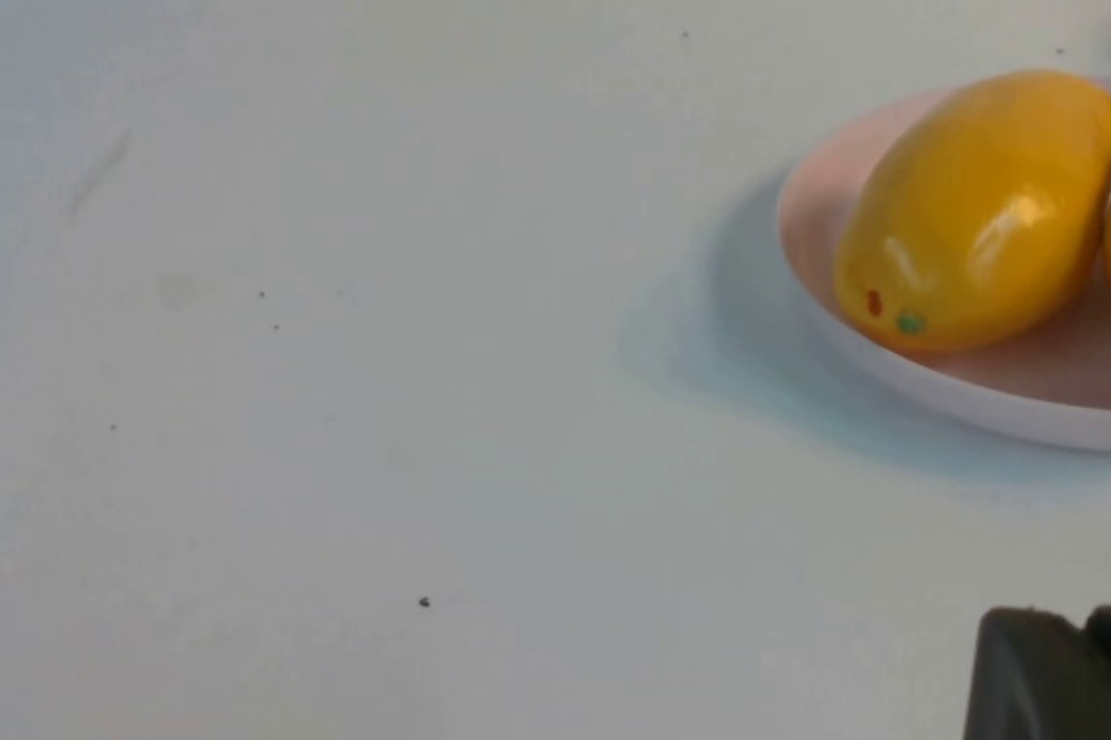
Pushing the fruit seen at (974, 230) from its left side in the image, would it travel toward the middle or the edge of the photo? The edge
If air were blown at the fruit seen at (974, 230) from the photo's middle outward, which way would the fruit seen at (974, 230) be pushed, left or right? Right
